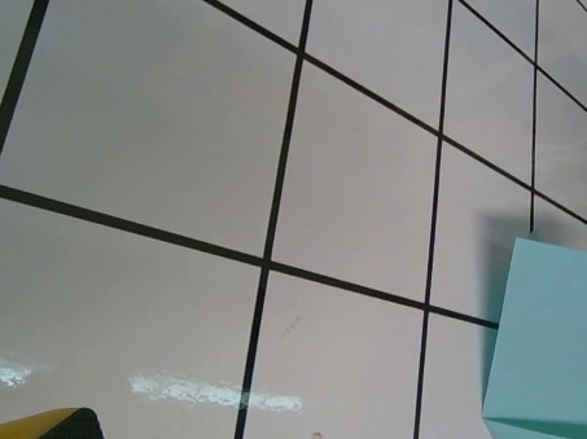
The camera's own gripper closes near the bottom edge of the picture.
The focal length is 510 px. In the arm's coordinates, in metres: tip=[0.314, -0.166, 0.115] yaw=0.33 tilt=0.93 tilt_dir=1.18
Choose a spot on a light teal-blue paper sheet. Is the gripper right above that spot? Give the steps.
Light teal-blue paper sheet: pixel (553, 386)
Spot straight below the gripper: (139, 392)
Gap right in the picture ≈ 0.233 m
Gap up in the picture ≈ -0.009 m
Picture right, in the arm's axes = (cos(yaw), sin(yaw)) = (cos(0.33), sin(0.33)) = (0.946, 0.324)
Picture up, in the arm's axes = (-sin(yaw), cos(yaw)) = (-0.324, 0.946)
Move = gap right × picture right + gap up × picture up = 0.233 × (0.946, 0.324) + (-0.009) × (-0.324, 0.946) = (0.223, 0.067) m
New position = tip + move = (0.314, -0.166) + (0.223, 0.067) = (0.537, -0.099) m
Distance to move = √(0.223² + 0.067²) = 0.233 m
Lined up (within 0.02 m)? 0.233 ≥ 0.02, so no
